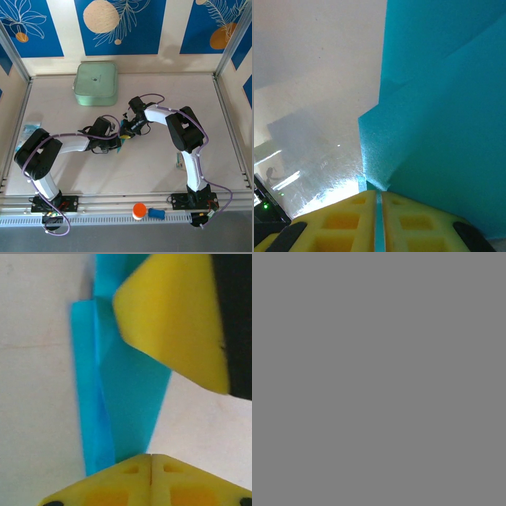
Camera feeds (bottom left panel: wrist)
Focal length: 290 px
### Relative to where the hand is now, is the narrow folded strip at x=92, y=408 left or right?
left

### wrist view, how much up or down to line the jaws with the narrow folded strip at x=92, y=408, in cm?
2.1 up

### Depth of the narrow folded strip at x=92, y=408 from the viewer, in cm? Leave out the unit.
8.9

